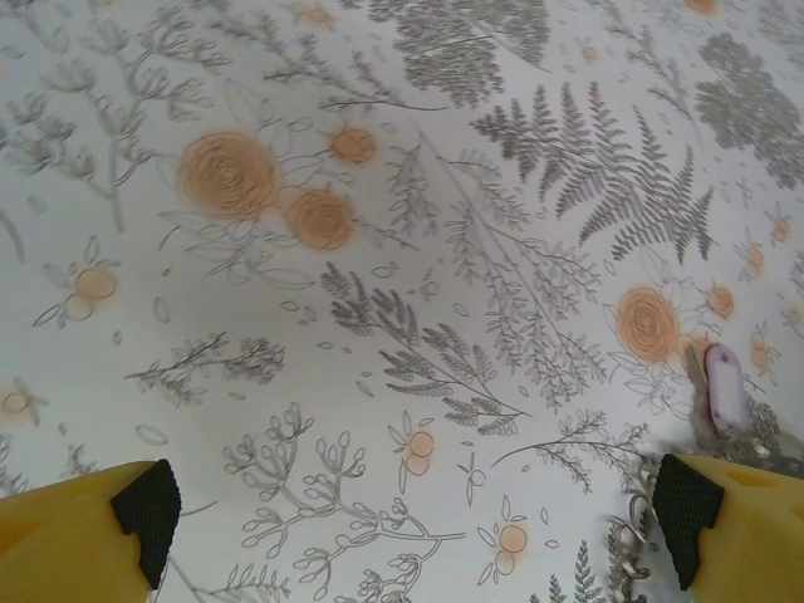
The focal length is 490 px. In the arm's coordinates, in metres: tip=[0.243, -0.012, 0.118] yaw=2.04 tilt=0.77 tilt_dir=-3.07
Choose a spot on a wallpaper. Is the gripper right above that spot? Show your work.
Wallpaper: at (383, 264)
Where the gripper would land: (320, 453)
Error right in the image ≈ 0.025 m
Error up in the image ≈ 0.079 m
Image right, in the arm's axes = (cos(yaw), sin(yaw)) = (cos(2.04), sin(2.04)) = (-0.452, 0.892)
Image up, in the arm's axes = (-sin(yaw), cos(yaw)) = (-0.892, -0.452)
Move = error right · image right + error up · image up = 0.025 · (-0.452, 0.892) + 0.079 · (-0.892, -0.452) = (-0.082, -0.013) m
Goal = tip + move = (0.243, -0.012) + (-0.082, -0.013) = (0.161, -0.025) m
Length of the move = √((-0.082)² + (-0.013)²) = 0.083 m
Lined up (within 0.02 m)? 0.083 ≥ 0.02, so no
